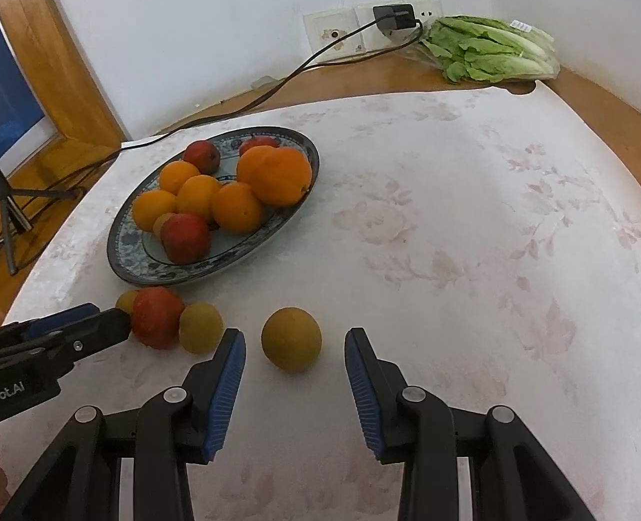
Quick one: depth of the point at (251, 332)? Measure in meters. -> 0.149m
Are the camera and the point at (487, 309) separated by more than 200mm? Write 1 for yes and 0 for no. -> 0
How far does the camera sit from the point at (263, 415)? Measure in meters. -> 0.121m
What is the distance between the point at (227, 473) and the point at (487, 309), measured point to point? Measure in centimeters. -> 13.8cm
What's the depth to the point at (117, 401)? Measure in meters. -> 0.133m
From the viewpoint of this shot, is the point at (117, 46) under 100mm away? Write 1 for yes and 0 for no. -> 0
